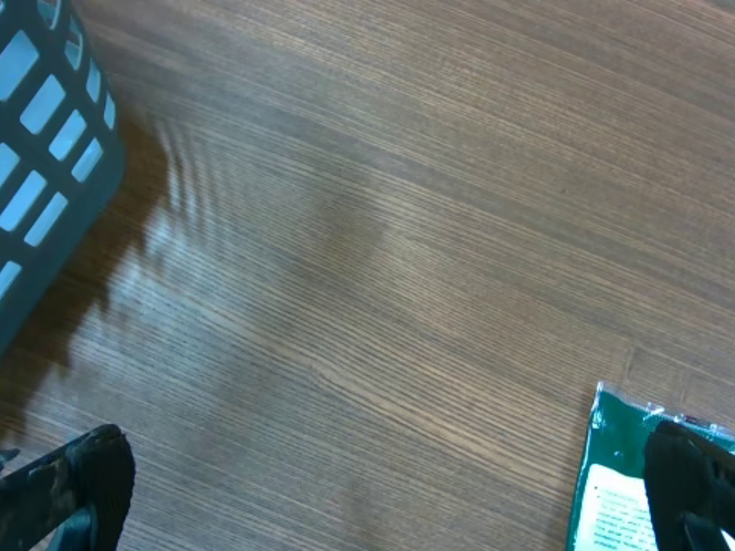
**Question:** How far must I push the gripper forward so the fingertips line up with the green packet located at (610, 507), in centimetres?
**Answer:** The forward distance from the fingertips along the tool axis to the green packet located at (610, 507) is 10.9 cm.

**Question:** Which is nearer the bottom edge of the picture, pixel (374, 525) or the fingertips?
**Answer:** Pixel (374, 525) is nearer the bottom of the picture than the fingertips.

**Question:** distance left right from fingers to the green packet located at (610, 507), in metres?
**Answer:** To line the gripper up with the green packet located at (610, 507), it needs to move 0.116 m right.

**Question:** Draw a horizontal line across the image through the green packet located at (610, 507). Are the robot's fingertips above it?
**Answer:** Yes.

